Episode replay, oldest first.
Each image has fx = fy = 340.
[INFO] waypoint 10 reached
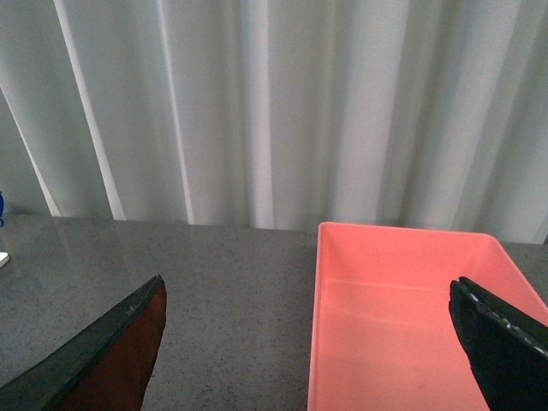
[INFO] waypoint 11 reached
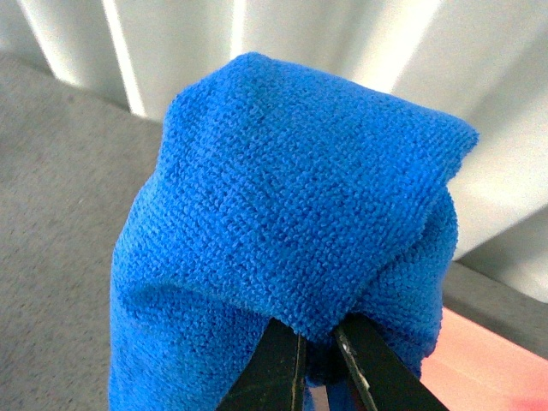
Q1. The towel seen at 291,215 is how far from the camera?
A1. 7.7 centimeters

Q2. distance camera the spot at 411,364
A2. 8.5 centimeters

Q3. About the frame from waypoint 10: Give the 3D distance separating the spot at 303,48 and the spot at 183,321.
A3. 43.5 centimeters

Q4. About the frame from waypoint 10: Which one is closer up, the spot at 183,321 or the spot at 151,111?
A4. The spot at 183,321

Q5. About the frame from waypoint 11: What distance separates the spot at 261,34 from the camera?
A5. 32.6 centimeters

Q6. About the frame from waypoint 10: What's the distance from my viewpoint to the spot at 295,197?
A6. 64.3 centimeters

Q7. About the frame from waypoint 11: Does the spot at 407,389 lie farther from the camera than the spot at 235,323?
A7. No

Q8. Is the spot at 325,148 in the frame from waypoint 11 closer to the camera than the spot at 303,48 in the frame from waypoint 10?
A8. Yes

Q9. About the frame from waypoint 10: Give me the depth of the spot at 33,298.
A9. 51.4 centimeters

